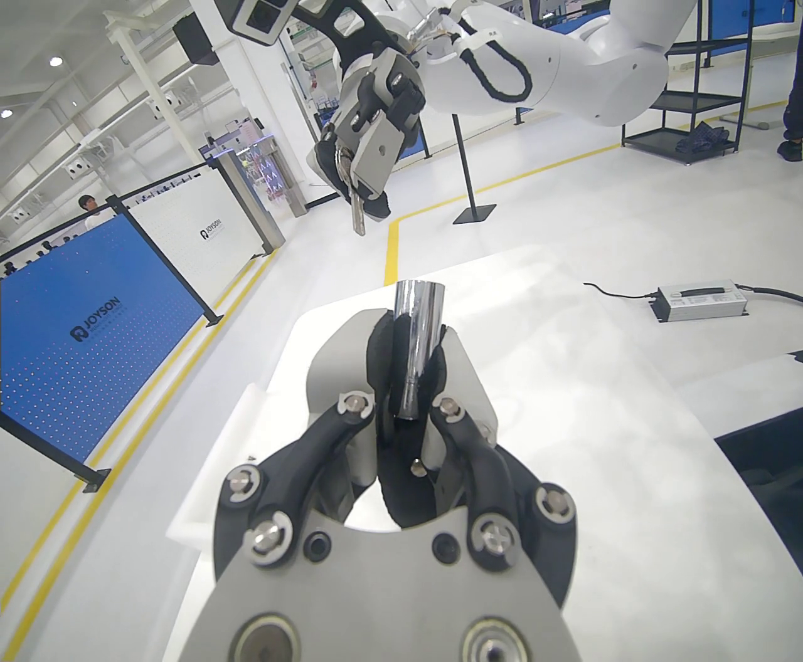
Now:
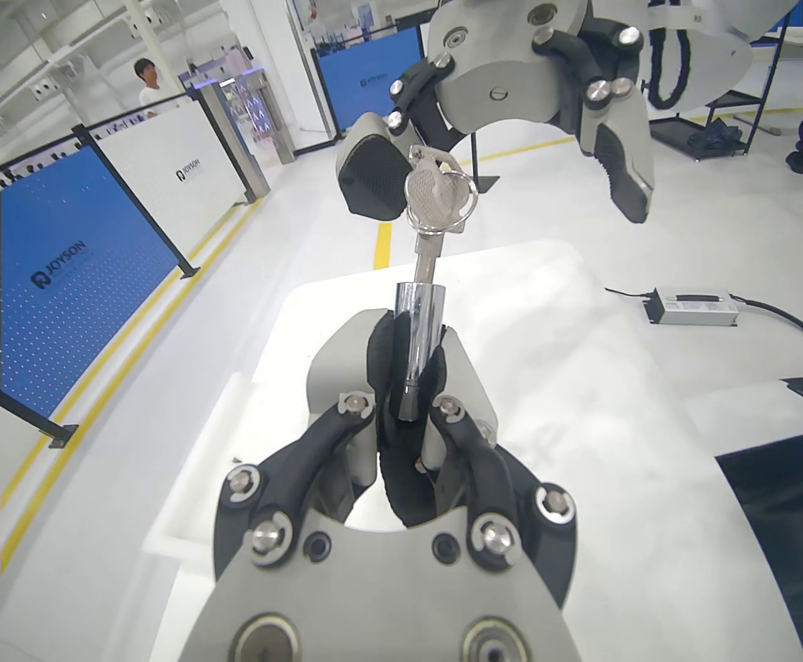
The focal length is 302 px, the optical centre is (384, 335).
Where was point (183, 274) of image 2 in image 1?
[208, 323]
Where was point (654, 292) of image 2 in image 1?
[657, 291]
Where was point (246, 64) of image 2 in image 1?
[258, 134]
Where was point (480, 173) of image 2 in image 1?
[477, 203]
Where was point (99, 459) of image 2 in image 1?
[130, 499]
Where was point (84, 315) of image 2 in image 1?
[118, 364]
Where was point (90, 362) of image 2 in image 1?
[123, 408]
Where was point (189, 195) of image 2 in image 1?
[212, 251]
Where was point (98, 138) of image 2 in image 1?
[128, 207]
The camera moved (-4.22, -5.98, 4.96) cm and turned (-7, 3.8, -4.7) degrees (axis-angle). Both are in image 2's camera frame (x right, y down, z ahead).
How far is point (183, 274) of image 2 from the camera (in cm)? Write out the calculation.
In image 1: (208, 323)
Lens distortion: small
Without the rotation = (208, 323) rotated by (7, -3.8, 4.7) degrees = (180, 268)
Disparity in y = 268 - 274 = -6 px, too small to triangulate
Estimated depth ≈ 259.1 cm
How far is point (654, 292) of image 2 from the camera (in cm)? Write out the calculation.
In image 1: (657, 291)
Lens distortion: too large to triangulate
Estimated depth ≈ 113.9 cm
